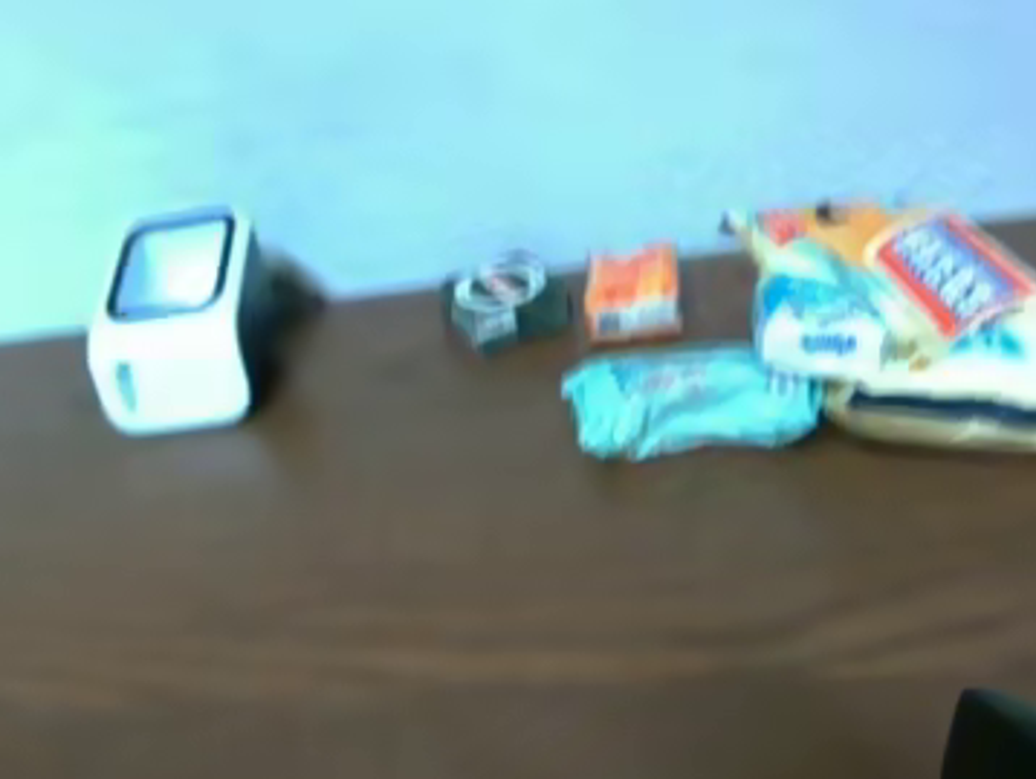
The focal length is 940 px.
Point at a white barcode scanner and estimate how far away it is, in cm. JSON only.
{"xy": [177, 331], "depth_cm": 50.0}
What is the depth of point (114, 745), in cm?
35.2
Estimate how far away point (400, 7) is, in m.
0.523
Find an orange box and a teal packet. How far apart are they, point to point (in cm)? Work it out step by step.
Orange box: pixel (629, 305), depth ~ 49.2 cm
Teal packet: pixel (661, 403), depth ~ 41.7 cm
Offset in the image plane ~ 5.6 cm
Depth offset = 49.2 - 41.7 = 7.5 cm
Total distance = sqrt(offset in the image plane**2 + depth offset**2) = sqrt(5.6**2 + 7.5**2) = 9.4 cm
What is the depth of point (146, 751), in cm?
34.6
